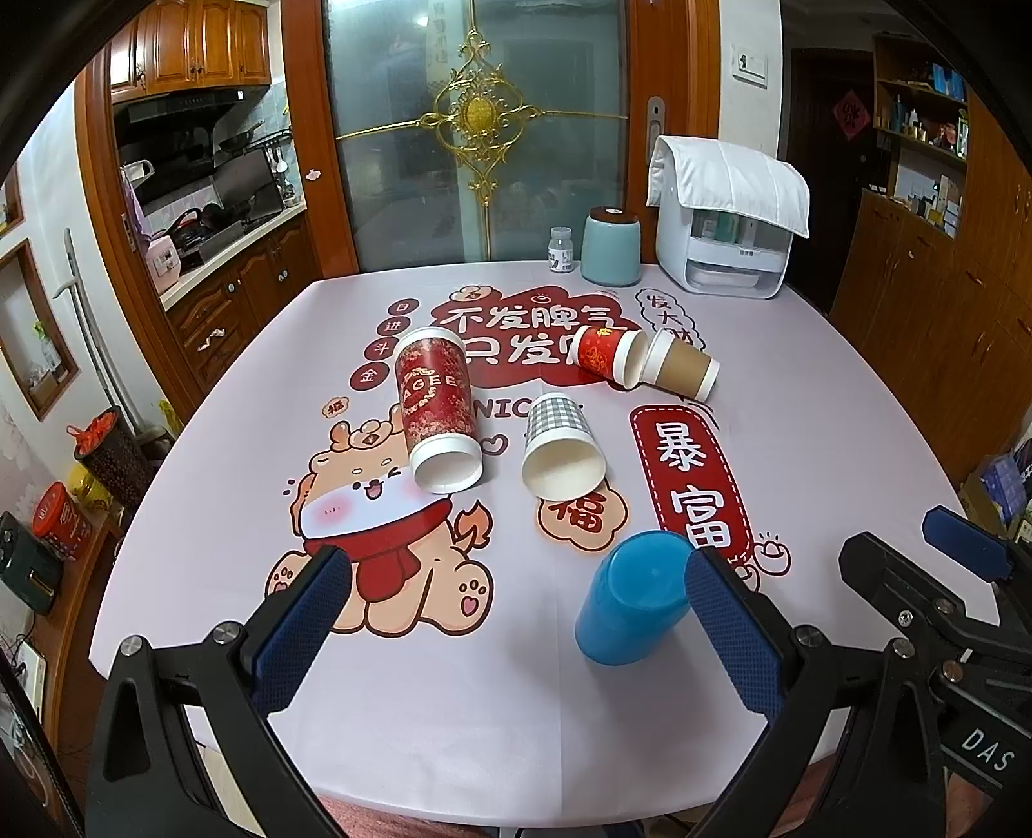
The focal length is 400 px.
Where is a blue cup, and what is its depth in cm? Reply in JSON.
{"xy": [636, 601], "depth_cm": 18.8}
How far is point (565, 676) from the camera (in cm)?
24.4
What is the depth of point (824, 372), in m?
0.49
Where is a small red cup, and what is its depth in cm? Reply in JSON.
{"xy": [446, 457], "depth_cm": 33.6}
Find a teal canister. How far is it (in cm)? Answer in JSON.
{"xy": [611, 251], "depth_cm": 62.6}
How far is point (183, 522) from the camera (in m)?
0.34
